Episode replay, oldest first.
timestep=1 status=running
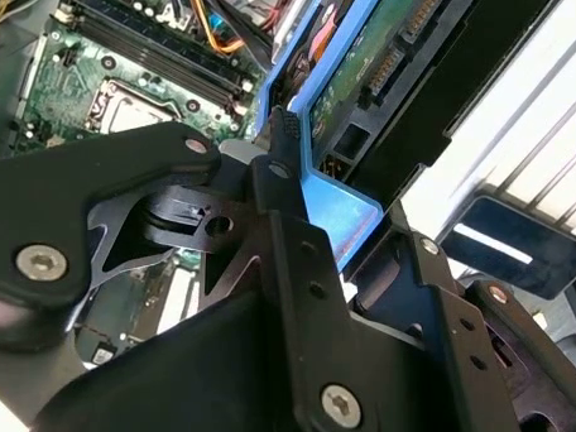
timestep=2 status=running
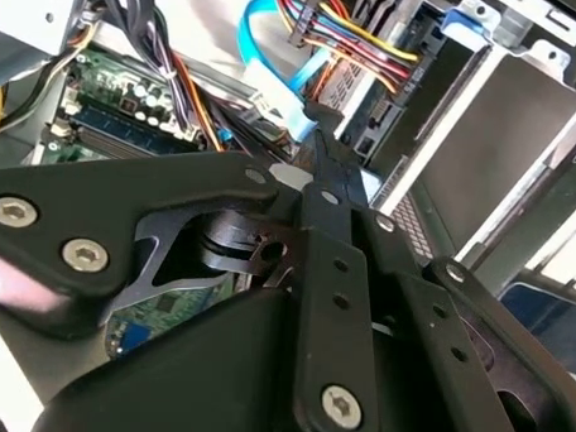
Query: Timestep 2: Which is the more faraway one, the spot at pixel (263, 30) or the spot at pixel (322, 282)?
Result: spot at pixel (263, 30)
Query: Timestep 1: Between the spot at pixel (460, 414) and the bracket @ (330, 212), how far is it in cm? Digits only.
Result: 6.8
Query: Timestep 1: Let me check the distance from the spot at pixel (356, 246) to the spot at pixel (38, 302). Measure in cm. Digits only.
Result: 9.1
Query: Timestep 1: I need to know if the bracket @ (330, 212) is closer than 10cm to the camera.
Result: no
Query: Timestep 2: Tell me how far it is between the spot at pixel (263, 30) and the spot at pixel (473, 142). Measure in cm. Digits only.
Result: 15.9
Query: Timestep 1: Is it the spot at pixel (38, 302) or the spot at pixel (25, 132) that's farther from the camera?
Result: spot at pixel (25, 132)
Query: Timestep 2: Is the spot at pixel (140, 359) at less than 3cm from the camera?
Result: no
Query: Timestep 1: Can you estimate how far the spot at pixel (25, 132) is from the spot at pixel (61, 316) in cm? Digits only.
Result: 42.5
